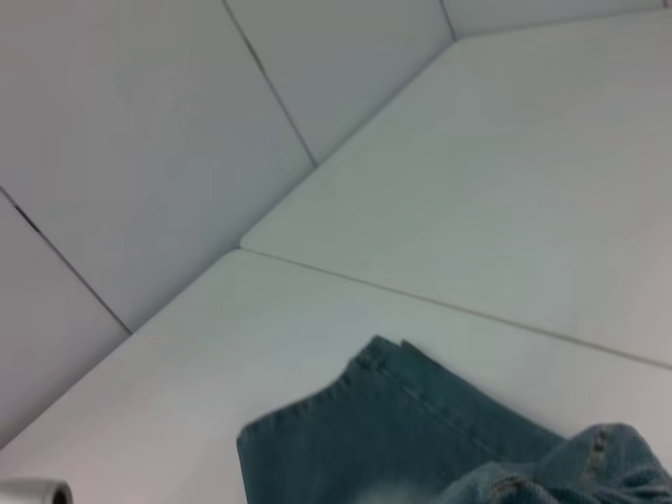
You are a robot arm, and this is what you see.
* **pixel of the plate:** no plate visible
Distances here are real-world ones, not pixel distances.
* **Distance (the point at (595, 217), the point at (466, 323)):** 16 cm
